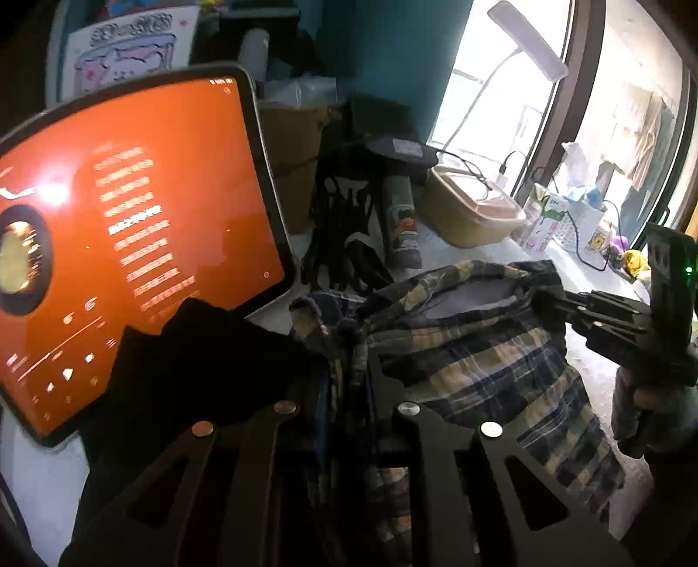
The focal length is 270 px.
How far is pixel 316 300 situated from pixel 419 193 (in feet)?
0.87

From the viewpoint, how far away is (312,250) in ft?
0.75

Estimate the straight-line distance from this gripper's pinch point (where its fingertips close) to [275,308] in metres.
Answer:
0.08

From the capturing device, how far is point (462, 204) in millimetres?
271

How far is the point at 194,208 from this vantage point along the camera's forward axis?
5.34 inches

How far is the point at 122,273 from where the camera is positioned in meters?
0.11

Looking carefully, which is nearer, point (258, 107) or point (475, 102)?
point (258, 107)

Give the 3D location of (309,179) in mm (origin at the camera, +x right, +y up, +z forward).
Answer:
(-32, 97, 221)

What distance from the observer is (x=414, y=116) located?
0.951ft

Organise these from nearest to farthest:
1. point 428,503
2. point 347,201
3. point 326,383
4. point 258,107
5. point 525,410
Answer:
point 428,503 → point 326,383 → point 525,410 → point 258,107 → point 347,201

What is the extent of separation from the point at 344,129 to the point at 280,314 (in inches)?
7.68

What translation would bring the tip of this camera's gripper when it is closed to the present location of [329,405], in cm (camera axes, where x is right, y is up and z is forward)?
(-0.5, -0.5, -4.4)

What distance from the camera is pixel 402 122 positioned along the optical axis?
26.9 centimetres

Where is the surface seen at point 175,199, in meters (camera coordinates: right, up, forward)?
(-0.098, 0.052, 0.126)

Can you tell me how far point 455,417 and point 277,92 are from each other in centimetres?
23.9

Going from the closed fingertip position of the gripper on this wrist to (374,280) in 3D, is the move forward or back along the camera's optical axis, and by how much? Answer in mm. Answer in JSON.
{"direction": "forward", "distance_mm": 84}

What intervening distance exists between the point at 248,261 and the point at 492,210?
0.972ft

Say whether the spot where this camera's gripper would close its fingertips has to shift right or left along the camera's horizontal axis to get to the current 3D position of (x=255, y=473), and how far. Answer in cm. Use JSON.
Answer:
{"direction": "left", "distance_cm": 2.1}

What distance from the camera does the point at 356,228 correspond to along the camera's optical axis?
24.8 centimetres

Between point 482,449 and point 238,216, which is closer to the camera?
point 482,449

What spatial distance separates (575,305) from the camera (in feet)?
0.50

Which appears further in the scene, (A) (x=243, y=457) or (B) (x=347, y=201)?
(B) (x=347, y=201)

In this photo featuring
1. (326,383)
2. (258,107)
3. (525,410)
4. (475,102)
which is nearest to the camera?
(326,383)

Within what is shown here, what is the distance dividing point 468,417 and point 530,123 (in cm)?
258.9

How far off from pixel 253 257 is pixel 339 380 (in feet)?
0.37

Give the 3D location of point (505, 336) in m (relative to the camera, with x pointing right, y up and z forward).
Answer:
(0.094, -0.028, 0.137)

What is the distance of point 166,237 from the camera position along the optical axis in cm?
12.7
